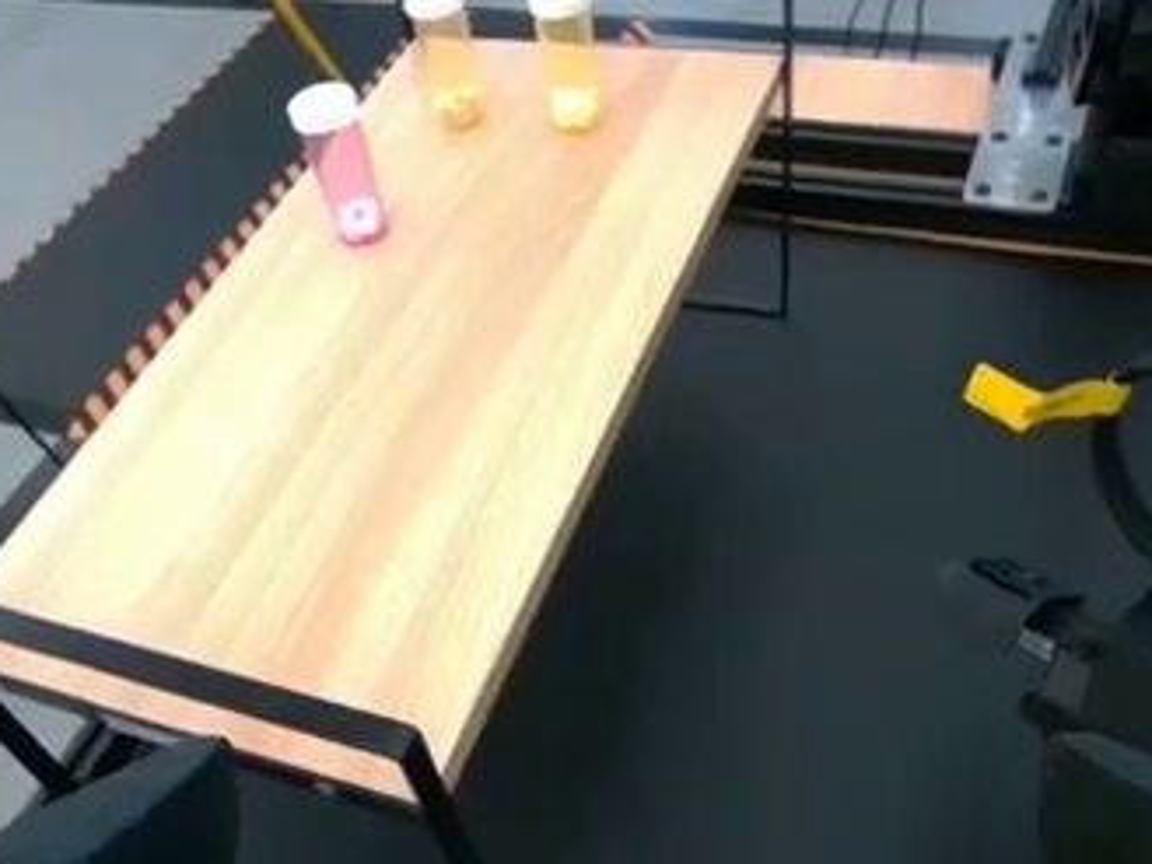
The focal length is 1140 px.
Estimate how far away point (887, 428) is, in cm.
57.4
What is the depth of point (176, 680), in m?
0.32
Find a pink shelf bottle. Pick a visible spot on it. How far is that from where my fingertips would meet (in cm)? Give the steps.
Where the fingertips would meet: at (656, 779), depth ≈ 11.0 cm
Pink shelf bottle: at (341, 155), depth ≈ 45.5 cm
Forward = object depth - fingertip depth = 45.5 - 11.0 = 34.5 cm
Right of the fingertips ≈ -9.5 cm
Down from the fingertips ≈ -19.0 cm
Distance = sqrt(forward^2 + right^2 + down^2) = sqrt(34.5^2 + (-9.5)^2 + (-19.0)^2) = 40.5 cm
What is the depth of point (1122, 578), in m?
0.50
